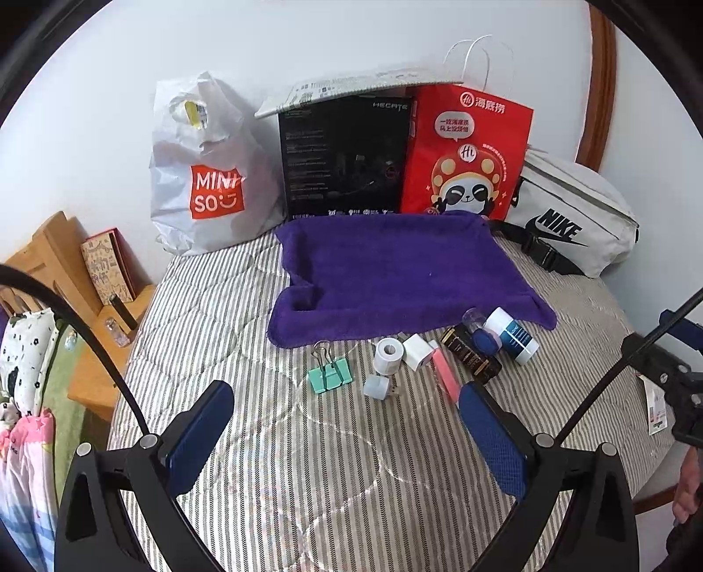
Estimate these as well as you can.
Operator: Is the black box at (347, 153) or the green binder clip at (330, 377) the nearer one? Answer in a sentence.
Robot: Checking the black box at (347, 153) against the green binder clip at (330, 377), the one with less depth is the green binder clip.
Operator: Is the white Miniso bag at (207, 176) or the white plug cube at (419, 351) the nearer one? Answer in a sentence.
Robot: Checking the white Miniso bag at (207, 176) against the white plug cube at (419, 351), the one with less depth is the white plug cube.
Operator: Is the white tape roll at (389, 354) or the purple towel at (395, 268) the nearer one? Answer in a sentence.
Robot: Checking the white tape roll at (389, 354) against the purple towel at (395, 268), the one with less depth is the white tape roll.
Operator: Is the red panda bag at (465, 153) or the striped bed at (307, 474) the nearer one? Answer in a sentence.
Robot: Checking the red panda bag at (465, 153) against the striped bed at (307, 474), the one with less depth is the striped bed.
